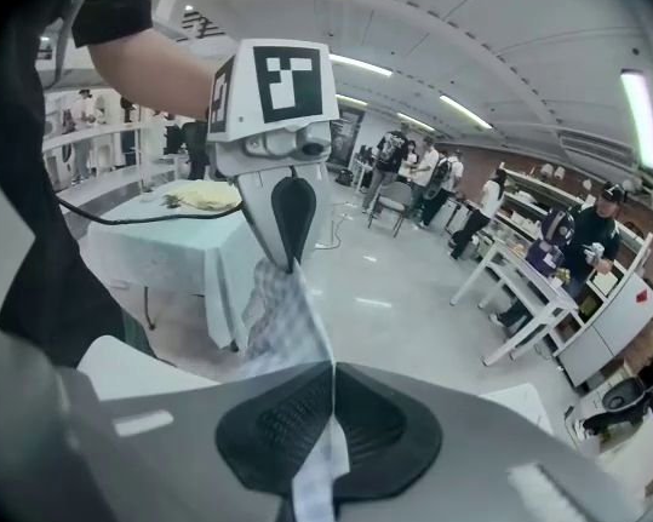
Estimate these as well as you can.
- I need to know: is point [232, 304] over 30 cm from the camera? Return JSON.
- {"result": true}
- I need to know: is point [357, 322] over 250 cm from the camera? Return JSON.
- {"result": false}
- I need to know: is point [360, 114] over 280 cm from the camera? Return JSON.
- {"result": true}
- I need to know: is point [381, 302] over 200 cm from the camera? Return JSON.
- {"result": false}
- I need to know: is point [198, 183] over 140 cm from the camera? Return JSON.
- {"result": false}
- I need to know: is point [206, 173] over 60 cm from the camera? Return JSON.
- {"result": true}
